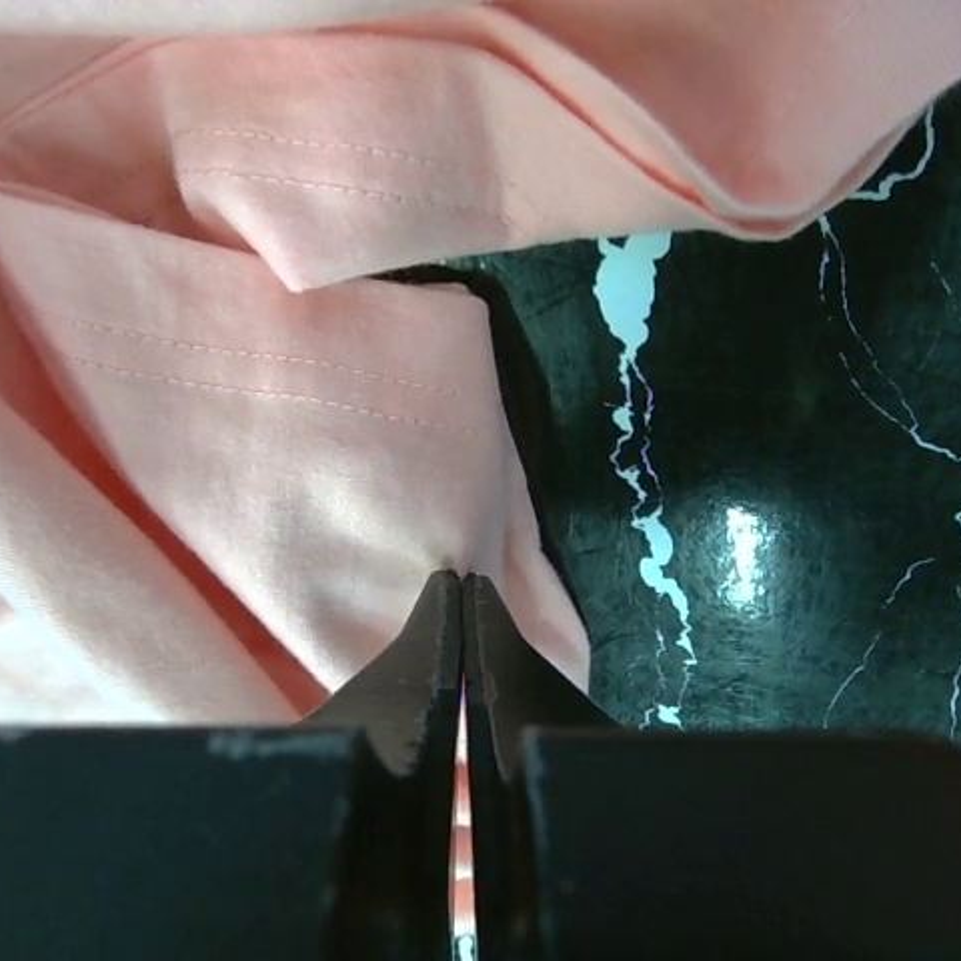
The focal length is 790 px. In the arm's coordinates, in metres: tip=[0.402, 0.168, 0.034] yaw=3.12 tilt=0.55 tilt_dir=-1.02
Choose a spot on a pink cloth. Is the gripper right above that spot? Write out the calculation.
Pink cloth: pixel (153, 461)
Going straight down, the gripper lands at: (495, 538)
Offset right in the image ≈ -0.053 m
Offset up in the image ≈ 0.026 m
Image right, in the arm's axes = (cos(yaw), sin(yaw)) = (cos(3.12), sin(3.12)) = (-1.000, 0.022)
Image up, in the arm's axes = (-sin(yaw), cos(yaw)) = (-0.022, -1.000)
Move = offset right × image right + offset up × image up = -0.053 × (-1.000, 0.022) + 0.026 × (-0.022, -1.000) = (0.052, -0.027) m
Goal = tip + move = (0.402, 0.168) + (0.052, -0.027) = (0.454, 0.141) m
Length of the move = √(0.052² + (-0.027)²) = 0.059 m
Lined up (within 0.02 m)? 0.059 ≥ 0.02, so no
